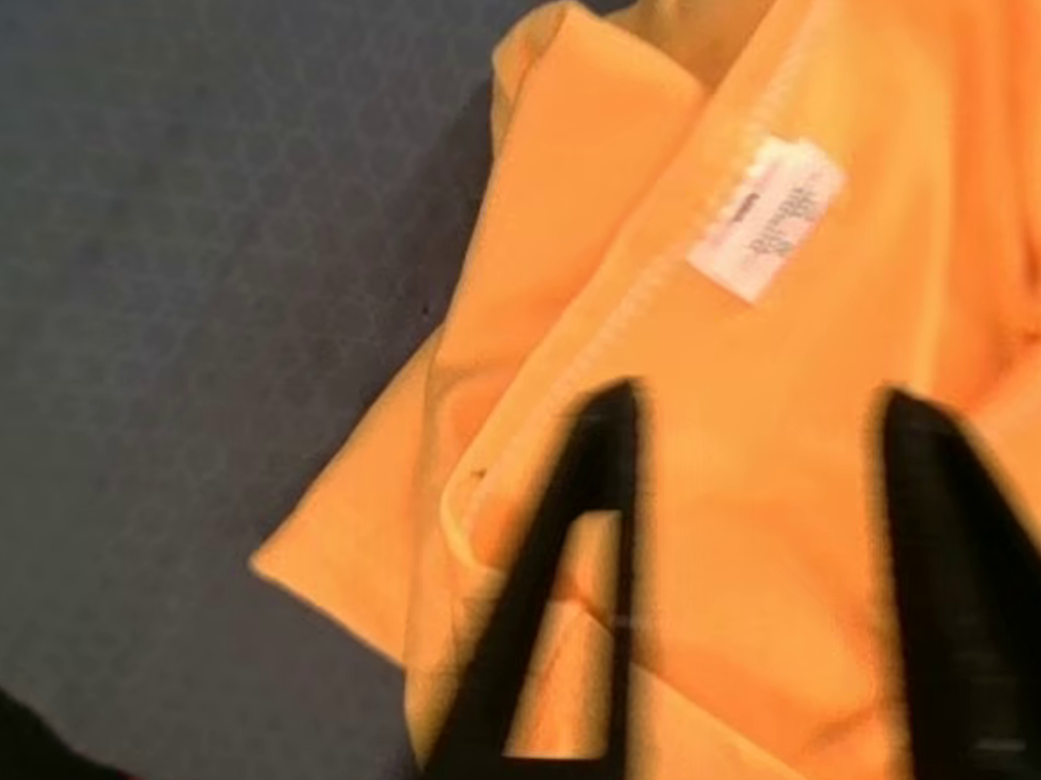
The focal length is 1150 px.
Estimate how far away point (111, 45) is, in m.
0.216
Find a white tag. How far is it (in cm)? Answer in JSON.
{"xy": [787, 189], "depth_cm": 19.7}
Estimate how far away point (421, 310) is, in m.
0.227
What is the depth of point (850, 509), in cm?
21.7
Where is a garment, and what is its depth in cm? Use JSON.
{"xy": [921, 162], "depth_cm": 20.1}
